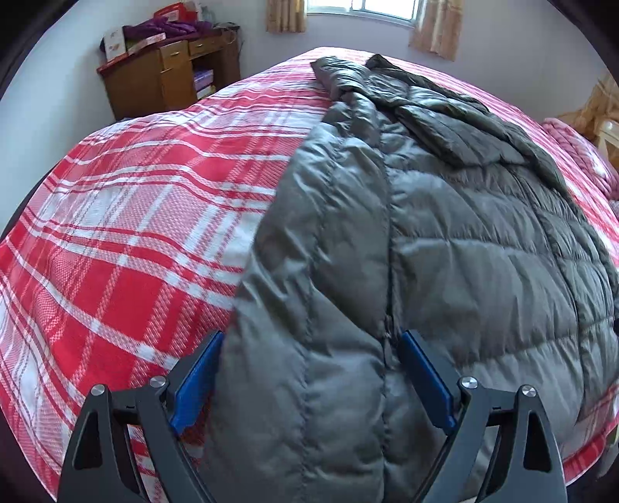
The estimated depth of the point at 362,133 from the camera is 15.8 centimeters.
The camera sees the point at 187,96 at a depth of 107.6 centimeters.
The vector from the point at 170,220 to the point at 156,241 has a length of 1.7 centimeters.
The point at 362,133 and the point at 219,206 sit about 11.8 centimeters from each other.
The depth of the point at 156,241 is 11.9 centimeters.
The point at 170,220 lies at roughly 12.8 centimeters from the camera.
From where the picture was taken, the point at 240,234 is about 13.4 centimeters away.
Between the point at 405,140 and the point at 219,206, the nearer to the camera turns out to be the point at 219,206.
